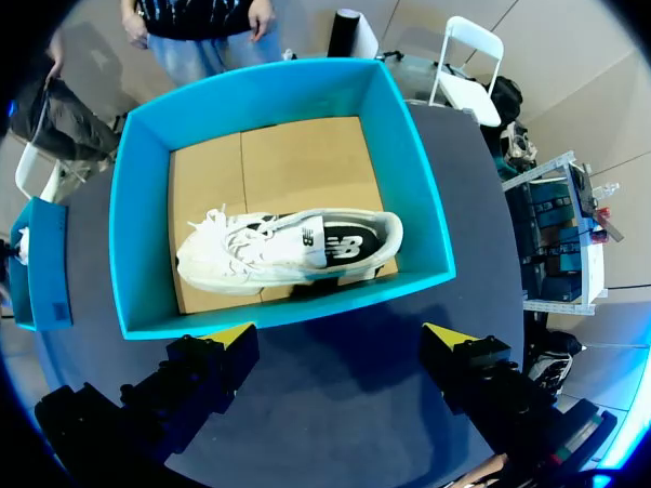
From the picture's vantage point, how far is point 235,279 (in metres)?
0.24

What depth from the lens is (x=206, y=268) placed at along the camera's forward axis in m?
0.24

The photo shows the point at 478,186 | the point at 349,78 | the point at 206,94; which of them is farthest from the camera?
the point at 478,186

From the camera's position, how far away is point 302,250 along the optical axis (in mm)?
227

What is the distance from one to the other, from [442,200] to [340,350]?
1.028 ft

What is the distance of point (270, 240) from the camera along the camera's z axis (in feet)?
0.78

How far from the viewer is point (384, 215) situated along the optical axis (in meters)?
0.23

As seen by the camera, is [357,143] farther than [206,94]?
Yes

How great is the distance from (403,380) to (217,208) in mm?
416

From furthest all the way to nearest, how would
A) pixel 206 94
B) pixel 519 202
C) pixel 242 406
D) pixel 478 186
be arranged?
pixel 519 202
pixel 478 186
pixel 242 406
pixel 206 94

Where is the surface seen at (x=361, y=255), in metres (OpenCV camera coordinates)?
(0.045, 0.015, 0.283)

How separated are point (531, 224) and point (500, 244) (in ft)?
3.14

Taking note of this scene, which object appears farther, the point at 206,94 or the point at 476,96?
the point at 476,96

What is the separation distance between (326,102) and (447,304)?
1.301ft

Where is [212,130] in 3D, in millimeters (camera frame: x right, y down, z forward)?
(-191, -188, 312)

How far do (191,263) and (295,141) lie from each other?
0.811 ft

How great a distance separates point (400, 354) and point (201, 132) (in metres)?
0.49

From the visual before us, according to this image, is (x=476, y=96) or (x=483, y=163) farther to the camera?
(x=476, y=96)

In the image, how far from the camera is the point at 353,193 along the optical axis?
349mm

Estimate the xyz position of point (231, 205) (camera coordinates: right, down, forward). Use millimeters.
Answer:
(-145, -60, 328)

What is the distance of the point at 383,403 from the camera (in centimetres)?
31.4

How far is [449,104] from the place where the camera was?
3.778 feet

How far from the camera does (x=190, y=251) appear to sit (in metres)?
0.25
